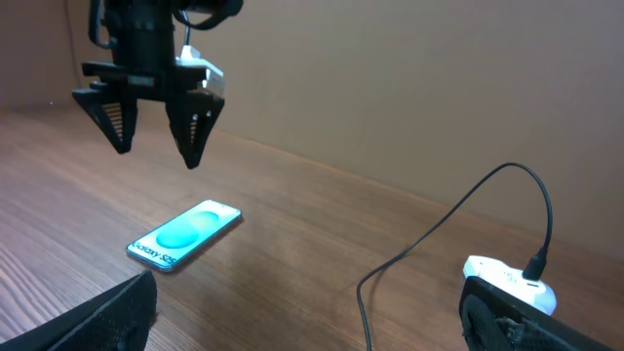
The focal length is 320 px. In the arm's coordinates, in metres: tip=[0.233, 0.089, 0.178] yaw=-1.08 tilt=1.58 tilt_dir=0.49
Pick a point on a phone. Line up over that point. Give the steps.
Phone: at (185, 235)
Spot straight below the gripper: below the picture
Gap right in the picture ≈ -0.130 m
Gap up in the picture ≈ 0.253 m
Picture right, in the arm's axes = (cos(yaw), sin(yaw)) = (cos(-1.08), sin(-1.08)) = (0.471, -0.882)
Picture up, in the arm's axes = (-sin(yaw), cos(yaw)) = (0.882, 0.471)
Move = gap right × picture right + gap up × picture up = -0.130 × (0.471, -0.882) + 0.253 × (0.882, 0.471) = (0.162, 0.234) m
New position = tip + move = (0.233, 0.089) + (0.162, 0.234) = (0.395, 0.323) m
Length of the move = √(0.162² + 0.234²) = 0.285 m
Lined up already (within 0.02 m)? 0.285 ≥ 0.02, so no
